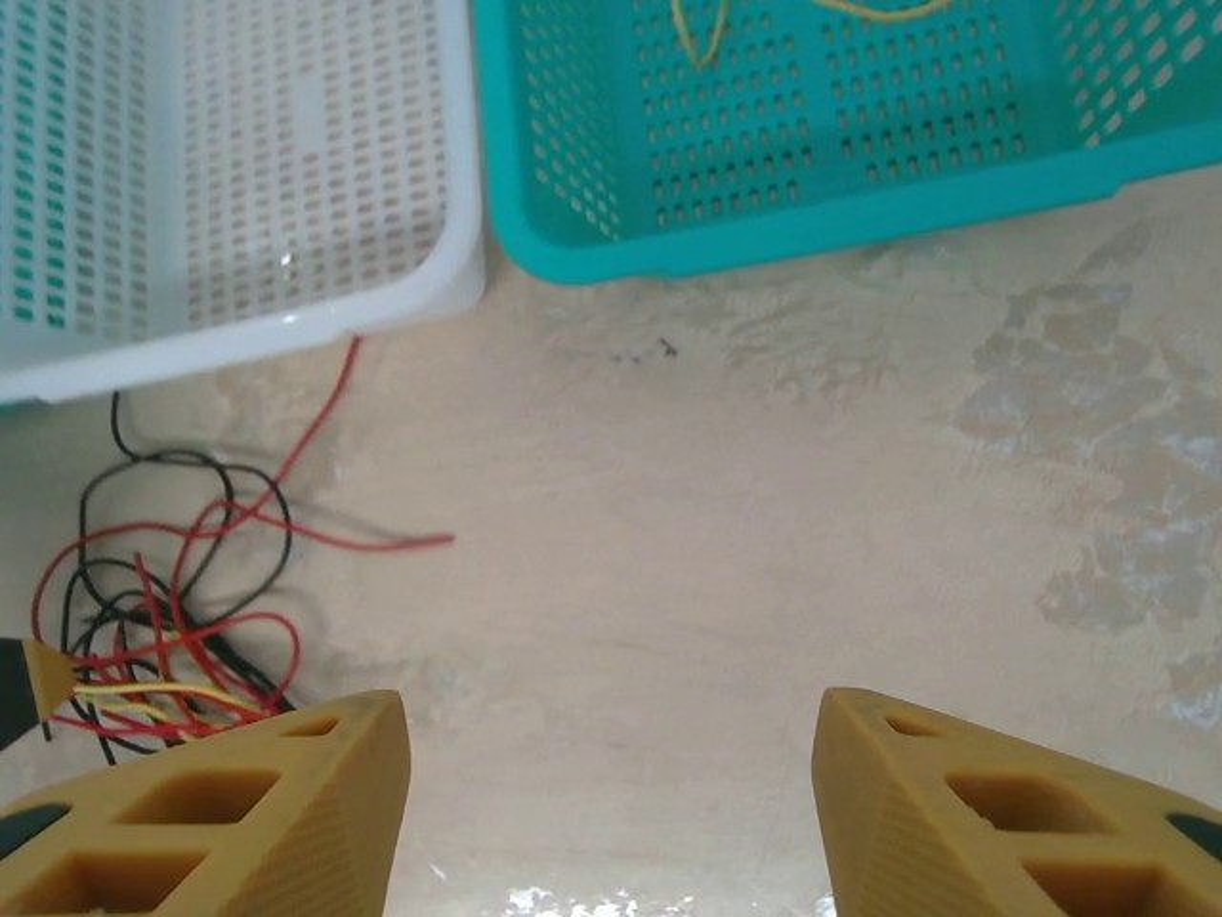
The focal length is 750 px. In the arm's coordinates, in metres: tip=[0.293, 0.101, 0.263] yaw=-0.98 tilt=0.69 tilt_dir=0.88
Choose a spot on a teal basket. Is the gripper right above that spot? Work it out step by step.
Teal basket: pixel (833, 132)
Where the gripper would land: (744, 632)
Offset right in the picture ≈ 0.050 m
Offset up in the picture ≈ 0.230 m
Picture right, in the arm's axes = (cos(yaw), sin(yaw)) = (cos(-0.98), sin(-0.98)) = (0.557, -0.830)
Picture up, in the arm's axes = (-sin(yaw), cos(yaw)) = (0.830, 0.557)
Move = offset right * picture right + offset up * picture up = 0.050 * (0.557, -0.830) + 0.230 * (0.830, 0.557) = (0.219, 0.087) m
Target = tip + move = (0.293, 0.101) + (0.219, 0.087) = (0.512, 0.188) m
Length of the move = sqrt(0.219^2 + 0.087^2) = 0.236 m
Lined up (within 0.02 m)? 0.236 >= 0.02, so no
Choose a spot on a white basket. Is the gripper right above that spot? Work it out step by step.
White basket: pixel (239, 180)
Where the gripper would land: (744, 632)
Offset right in the picture ≈ -0.275 m
Offset up in the picture ≈ 0.248 m
Picture right, in the arm's axes = (cos(yaw), sin(yaw)) = (cos(-0.98), sin(-0.98)) = (0.557, -0.830)
Picture up, in the arm's axes = (-sin(yaw), cos(yaw)) = (0.830, 0.557)
Move = offset right * picture right + offset up * picture up = -0.275 * (0.557, -0.830) + 0.248 * (0.830, 0.557) = (0.053, 0.366) m
Target = tip + move = (0.293, 0.101) + (0.053, 0.366) = (0.346, 0.467) m
Length of the move = sqrt(0.053^2 + 0.366^2) = 0.370 m
Lined up (within 0.02 m)? 0.370 >= 0.02, so no
